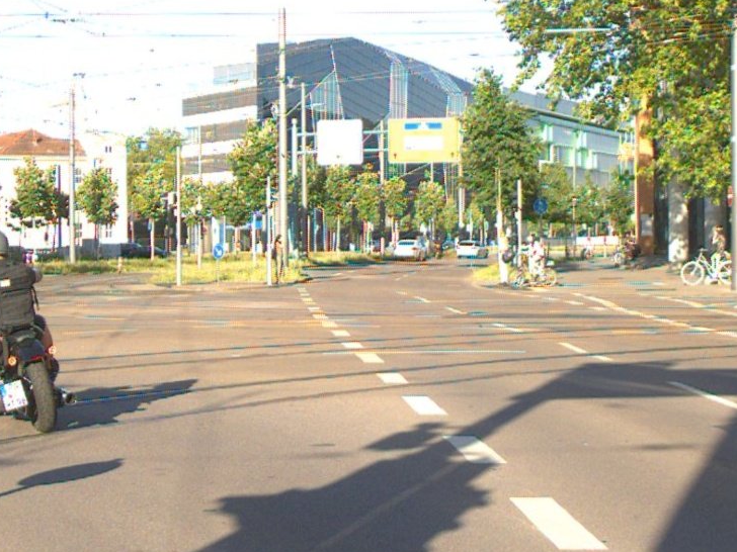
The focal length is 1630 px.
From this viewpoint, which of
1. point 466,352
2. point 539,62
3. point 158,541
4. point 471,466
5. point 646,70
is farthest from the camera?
point 539,62

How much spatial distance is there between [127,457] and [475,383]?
620cm

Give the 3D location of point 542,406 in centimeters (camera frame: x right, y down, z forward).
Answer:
(155, 112, 1483)

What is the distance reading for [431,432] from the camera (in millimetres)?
12874

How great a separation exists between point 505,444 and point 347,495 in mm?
2694

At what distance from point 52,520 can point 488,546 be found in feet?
7.68

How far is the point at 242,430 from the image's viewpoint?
13.0 meters

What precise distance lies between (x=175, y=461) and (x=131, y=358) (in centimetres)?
1009

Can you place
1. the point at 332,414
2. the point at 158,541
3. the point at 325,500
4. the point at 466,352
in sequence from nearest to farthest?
the point at 158,541 → the point at 325,500 → the point at 332,414 → the point at 466,352

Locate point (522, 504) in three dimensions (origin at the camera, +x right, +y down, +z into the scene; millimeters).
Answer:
(887, 1254, 9528)

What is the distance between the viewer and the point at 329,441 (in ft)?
40.7

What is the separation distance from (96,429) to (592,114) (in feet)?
149

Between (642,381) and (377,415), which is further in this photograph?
(642,381)

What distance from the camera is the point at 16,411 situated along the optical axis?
1196cm

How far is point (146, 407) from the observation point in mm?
14834

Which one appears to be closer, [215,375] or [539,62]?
[215,375]

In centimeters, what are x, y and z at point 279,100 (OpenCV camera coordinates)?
(-334, -629, 6127)

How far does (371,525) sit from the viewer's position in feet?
29.0

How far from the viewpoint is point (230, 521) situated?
8818 millimetres

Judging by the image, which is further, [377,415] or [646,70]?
[646,70]

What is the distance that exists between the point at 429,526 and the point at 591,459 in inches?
109

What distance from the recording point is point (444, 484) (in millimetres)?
10234

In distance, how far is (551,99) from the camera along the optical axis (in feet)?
185
